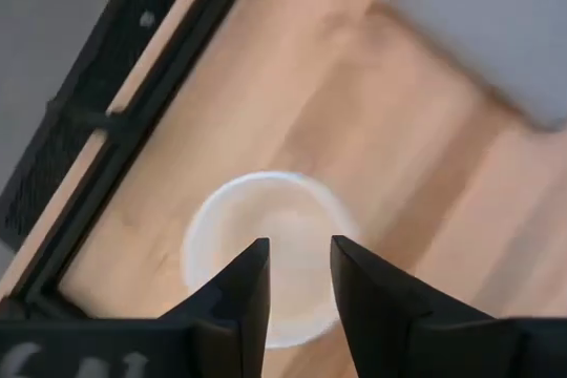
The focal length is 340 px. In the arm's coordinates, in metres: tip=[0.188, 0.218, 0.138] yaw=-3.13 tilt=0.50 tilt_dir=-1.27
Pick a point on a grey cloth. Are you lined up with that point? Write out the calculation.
Grey cloth: at (521, 41)
Going straight down, the gripper lands at: (311, 243)
Gap right in the image: about 0.148 m
Gap up in the image: about 0.137 m
Image right, in the arm's axes = (cos(yaw), sin(yaw)) = (cos(-3.13), sin(-3.13)) = (-1.000, -0.012)
Image up, in the arm's axes = (-sin(yaw), cos(yaw)) = (0.012, -1.000)
Move = gap right * image right + gap up * image up = 0.148 * (-1.000, -0.012) + 0.137 * (0.012, -1.000) = (-0.146, -0.139) m
Goal = tip + move = (0.188, 0.218) + (-0.146, -0.139) = (0.042, 0.079) m
Length of the move = sqrt((-0.146)^2 + (-0.139)^2) = 0.202 m
Lined up (within 0.02 m)? 0.202 >= 0.02, so no
